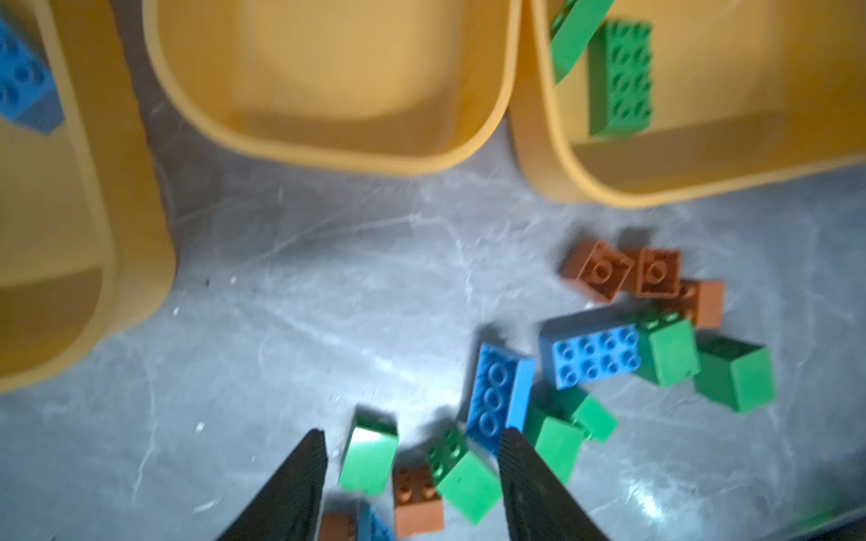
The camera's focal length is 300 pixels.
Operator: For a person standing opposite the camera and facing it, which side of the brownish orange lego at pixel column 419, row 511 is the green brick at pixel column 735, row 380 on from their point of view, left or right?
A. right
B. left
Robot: B. left
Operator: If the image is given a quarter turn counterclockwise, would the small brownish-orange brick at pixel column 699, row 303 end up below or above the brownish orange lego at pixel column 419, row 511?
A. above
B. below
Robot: A. above
